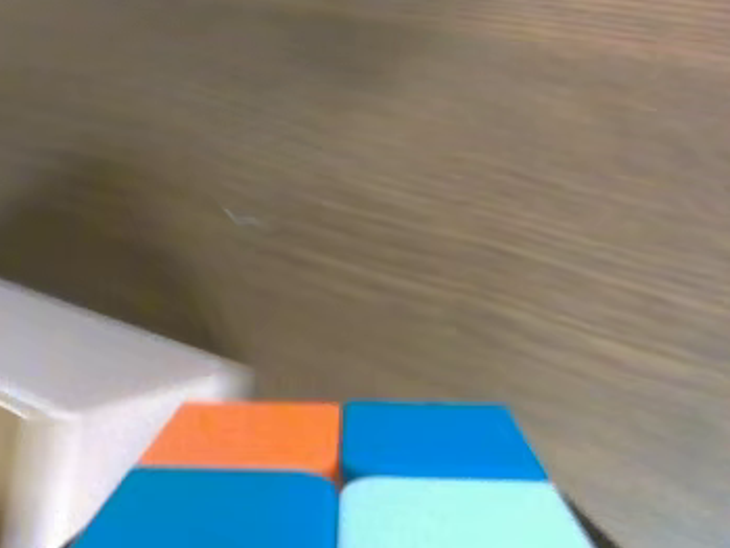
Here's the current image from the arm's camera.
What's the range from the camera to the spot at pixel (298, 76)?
about 10.3 inches
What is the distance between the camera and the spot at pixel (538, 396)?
about 9.3 inches
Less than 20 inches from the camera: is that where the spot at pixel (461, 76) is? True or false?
true
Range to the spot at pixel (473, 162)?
about 9.5 inches
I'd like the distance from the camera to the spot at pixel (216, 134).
about 10.8 inches
